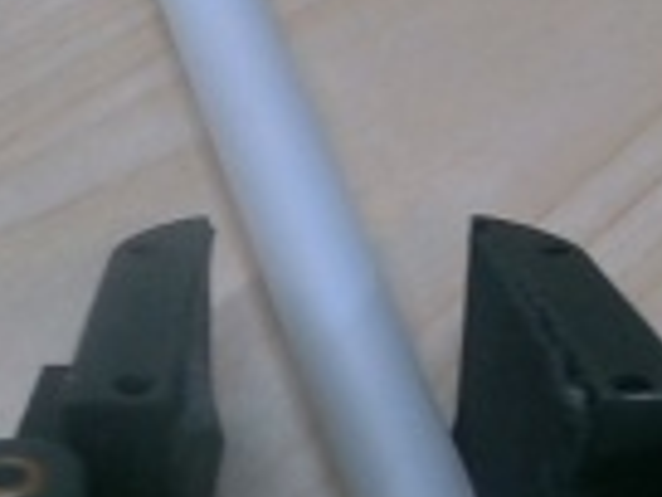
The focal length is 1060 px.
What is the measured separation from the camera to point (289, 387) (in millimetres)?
114

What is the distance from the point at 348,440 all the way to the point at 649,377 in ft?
0.139

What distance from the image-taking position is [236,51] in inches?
5.00

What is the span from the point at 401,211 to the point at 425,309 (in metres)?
0.012

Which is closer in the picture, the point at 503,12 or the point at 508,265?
the point at 508,265

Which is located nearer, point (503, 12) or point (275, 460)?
point (275, 460)

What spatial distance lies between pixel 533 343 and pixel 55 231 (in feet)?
0.200

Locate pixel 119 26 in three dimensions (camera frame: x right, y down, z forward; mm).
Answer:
(-27, -28, 132)

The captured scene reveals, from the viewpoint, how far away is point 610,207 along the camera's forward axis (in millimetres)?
127

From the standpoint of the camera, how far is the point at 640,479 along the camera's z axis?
7.5 cm

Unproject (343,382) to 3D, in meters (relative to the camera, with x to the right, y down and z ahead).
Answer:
(0.001, 0.014, 0.112)

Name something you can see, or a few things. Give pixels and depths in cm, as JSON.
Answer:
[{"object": "white tube", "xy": [279, 172], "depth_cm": 12.1}]

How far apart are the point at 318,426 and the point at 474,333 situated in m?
0.027

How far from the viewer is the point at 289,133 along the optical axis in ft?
0.404

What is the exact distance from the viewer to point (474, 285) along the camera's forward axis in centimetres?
9.3

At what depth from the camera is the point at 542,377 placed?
79 mm

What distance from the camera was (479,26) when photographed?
0.136 metres
